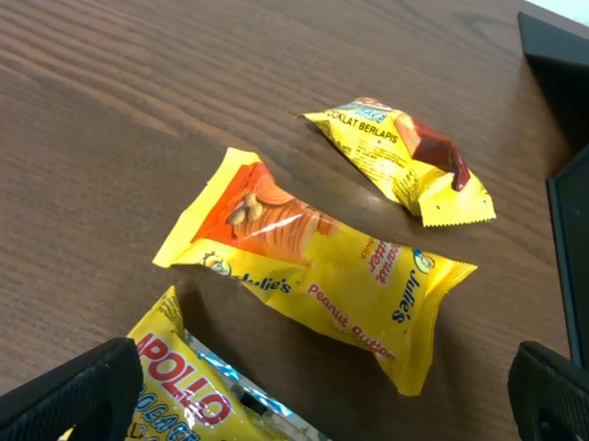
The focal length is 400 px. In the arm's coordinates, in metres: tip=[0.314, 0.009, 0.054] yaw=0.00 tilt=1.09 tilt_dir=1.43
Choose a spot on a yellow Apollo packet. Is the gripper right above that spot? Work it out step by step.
Yellow Apollo packet: at (204, 392)
Where the gripper would land: (274, 408)
Offset right in the picture ~ -0.026 m
Offset up in the picture ~ -0.003 m
Picture right, in the arm's axes = (cos(yaw), sin(yaw)) = (cos(0.00), sin(0.00)) = (1.000, 0.000)
Picture up, in the arm's axes = (-sin(yaw), cos(yaw)) = (0.000, 1.000)
Move = offset right * picture right + offset up * picture up = -0.026 * (1.000, 0.000) + (-0.003) * (0.000, 1.000) = (-0.026, -0.003) m
Goal = tip + move = (0.314, 0.009) + (-0.026, -0.003) = (0.288, 0.006) m
Length of the move = sqrt((-0.026)**2 + (-0.003)**2) = 0.026 m
Lined up (within 0.02 m)? 0.026 >= 0.02, so no
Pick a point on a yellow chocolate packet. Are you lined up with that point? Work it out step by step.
Yellow chocolate packet: at (399, 145)
Where the gripper would land: (274, 408)
Offset right in the picture ~ 0.049 m
Offset up in the picture ~ 0.122 m
Picture right, in the arm's axes = (cos(yaw), sin(yaw)) = (cos(0.00), sin(0.00)) = (1.000, 0.000)
Picture up, in the arm's axes = (-sin(yaw), cos(yaw)) = (0.000, 1.000)
Move = offset right * picture right + offset up * picture up = 0.049 * (1.000, 0.000) + 0.122 * (0.000, 1.000) = (0.049, 0.122) m
Goal = tip + move = (0.314, 0.009) + (0.049, 0.122) = (0.363, 0.131) m
Length of the move = sqrt(0.049**2 + 0.122**2) = 0.131 m
Lined up (within 0.02 m)? 0.131 >= 0.02, so no
